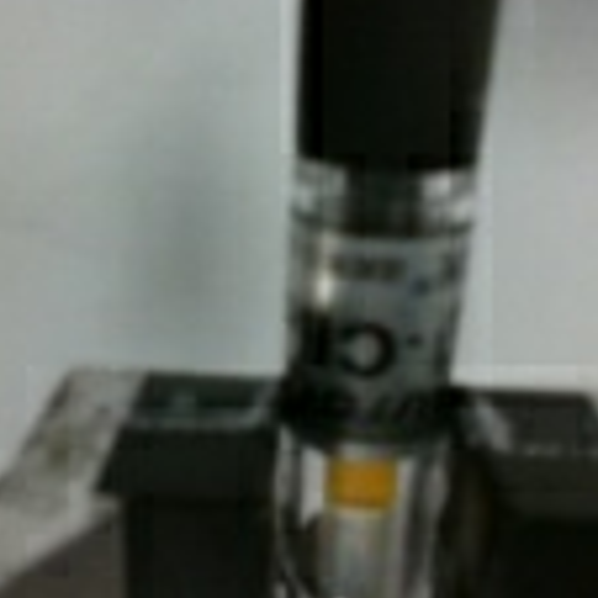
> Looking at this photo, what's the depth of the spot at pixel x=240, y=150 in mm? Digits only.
132
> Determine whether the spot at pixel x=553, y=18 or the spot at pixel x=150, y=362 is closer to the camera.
spot at pixel x=553, y=18
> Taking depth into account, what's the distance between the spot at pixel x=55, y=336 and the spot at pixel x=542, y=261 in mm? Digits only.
91
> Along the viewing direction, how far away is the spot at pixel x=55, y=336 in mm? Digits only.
155
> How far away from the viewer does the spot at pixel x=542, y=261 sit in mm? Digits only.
136
